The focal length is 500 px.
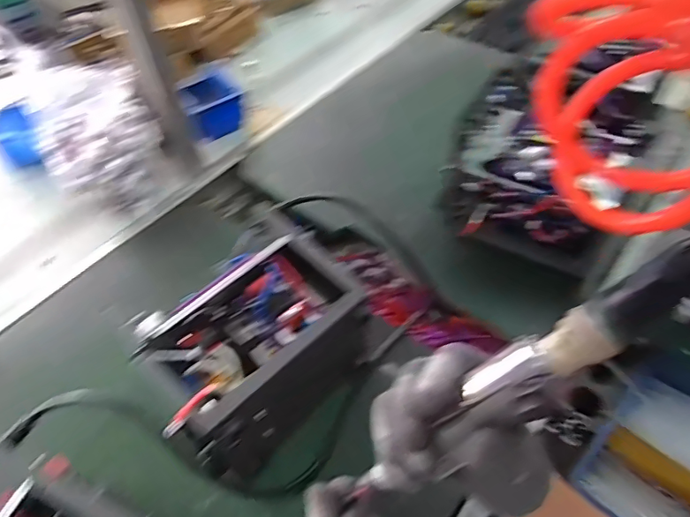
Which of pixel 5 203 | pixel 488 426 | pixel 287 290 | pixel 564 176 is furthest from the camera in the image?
pixel 5 203

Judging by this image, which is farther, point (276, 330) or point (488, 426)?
point (276, 330)

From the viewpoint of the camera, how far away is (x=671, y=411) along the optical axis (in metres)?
0.624

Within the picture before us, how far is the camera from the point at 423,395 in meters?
0.283

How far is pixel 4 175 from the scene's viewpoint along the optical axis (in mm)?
936

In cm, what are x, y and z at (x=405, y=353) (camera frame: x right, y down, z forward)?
(7.9, 12.3, 64.9)

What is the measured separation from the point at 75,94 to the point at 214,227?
0.930ft

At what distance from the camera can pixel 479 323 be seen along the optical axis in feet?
2.214

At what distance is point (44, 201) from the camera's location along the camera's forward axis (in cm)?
84.4

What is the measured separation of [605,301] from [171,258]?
2.347 feet

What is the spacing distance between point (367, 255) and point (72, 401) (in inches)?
18.01

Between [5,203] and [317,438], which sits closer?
[317,438]

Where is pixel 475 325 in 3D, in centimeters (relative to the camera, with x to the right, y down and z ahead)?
(17.6, 9.1, 67.7)

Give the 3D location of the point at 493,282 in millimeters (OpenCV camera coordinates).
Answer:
(235, 39, 796)

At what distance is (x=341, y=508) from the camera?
38.3cm

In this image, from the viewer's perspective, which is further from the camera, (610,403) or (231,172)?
(231,172)

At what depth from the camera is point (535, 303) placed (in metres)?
0.781

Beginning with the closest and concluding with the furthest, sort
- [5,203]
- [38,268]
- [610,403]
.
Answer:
1. [610,403]
2. [38,268]
3. [5,203]

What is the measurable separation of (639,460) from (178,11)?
3.793ft

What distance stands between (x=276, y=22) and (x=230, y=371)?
3.149 ft

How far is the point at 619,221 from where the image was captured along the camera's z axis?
0.219 metres

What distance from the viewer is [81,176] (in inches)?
29.64

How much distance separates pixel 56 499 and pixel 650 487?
2.134ft
